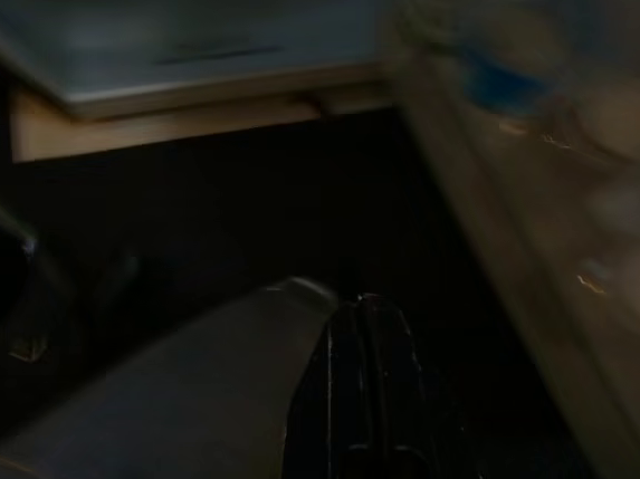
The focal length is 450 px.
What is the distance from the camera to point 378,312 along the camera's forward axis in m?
0.096

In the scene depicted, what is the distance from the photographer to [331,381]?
7.9 centimetres

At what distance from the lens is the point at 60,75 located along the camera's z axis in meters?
0.503

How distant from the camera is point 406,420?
7.1 centimetres

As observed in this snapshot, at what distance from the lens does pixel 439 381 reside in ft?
0.263

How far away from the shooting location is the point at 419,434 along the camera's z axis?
0.226 ft
